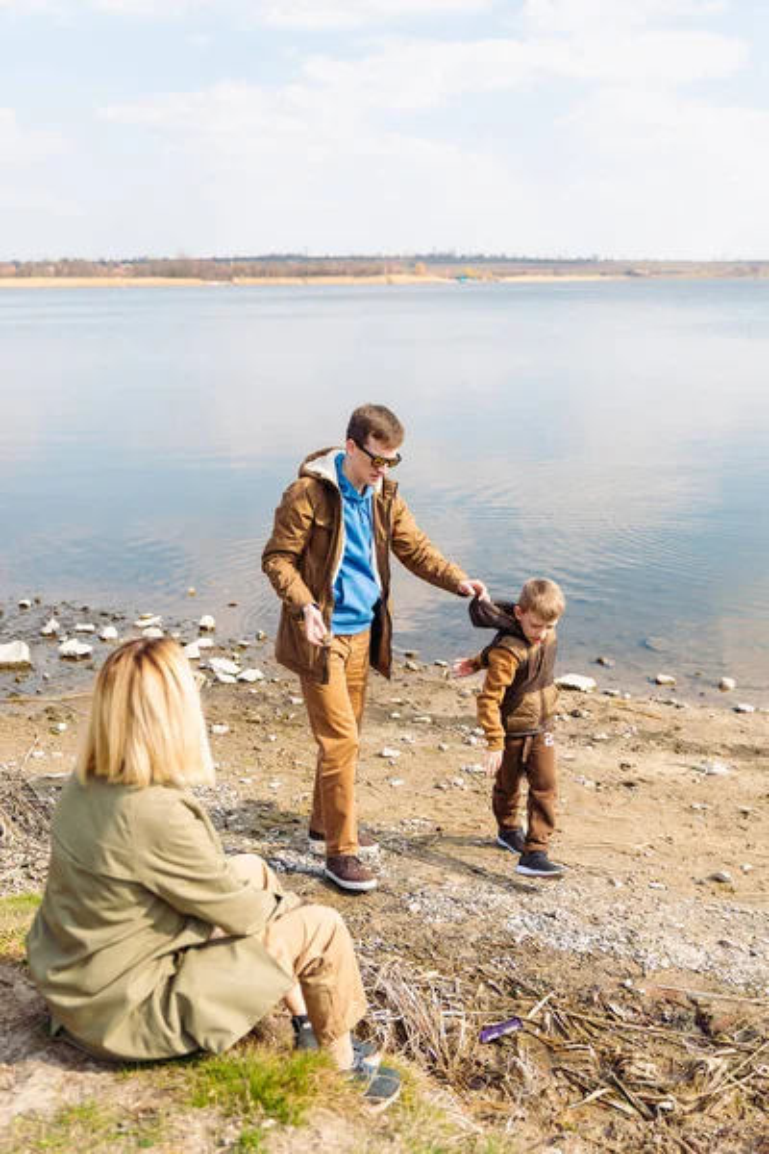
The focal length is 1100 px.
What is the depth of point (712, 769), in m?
9.055
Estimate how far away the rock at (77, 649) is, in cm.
1233.6
